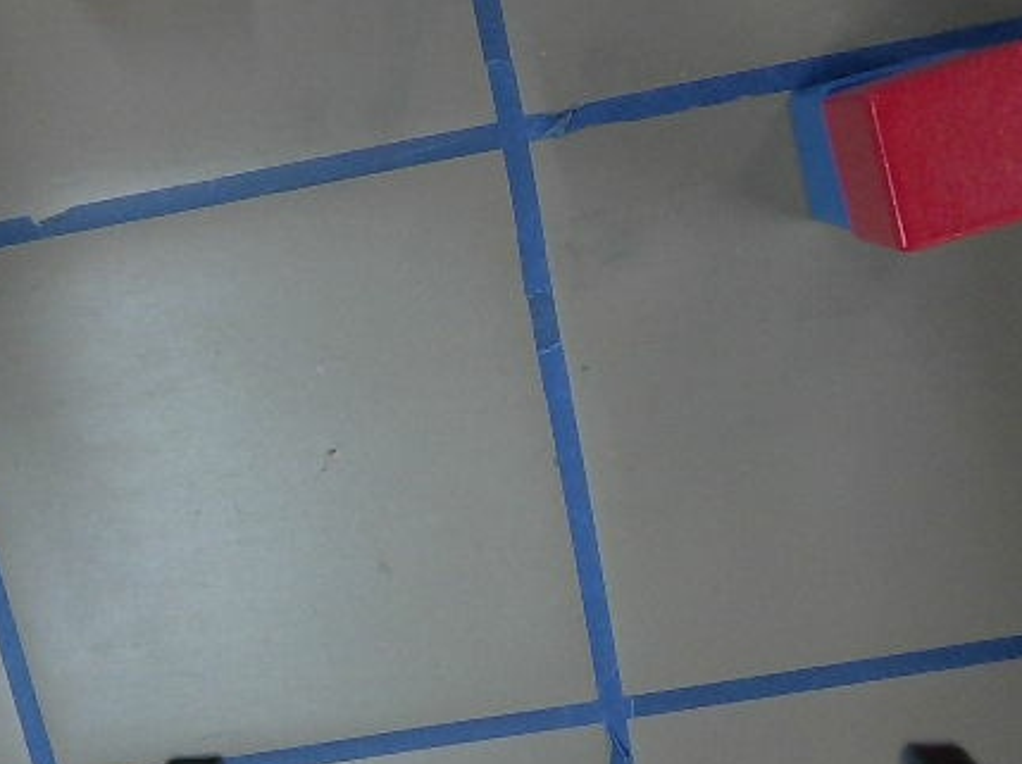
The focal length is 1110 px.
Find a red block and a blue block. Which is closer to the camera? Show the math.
Red block: pixel (949, 146), depth ≈ 32.0 cm
Blue block: pixel (815, 155), depth ≈ 39.0 cm
Compare the depths: 32.0 < 39.0
Closer: red block
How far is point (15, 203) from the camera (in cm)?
43.2
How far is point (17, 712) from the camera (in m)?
0.474
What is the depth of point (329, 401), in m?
0.441
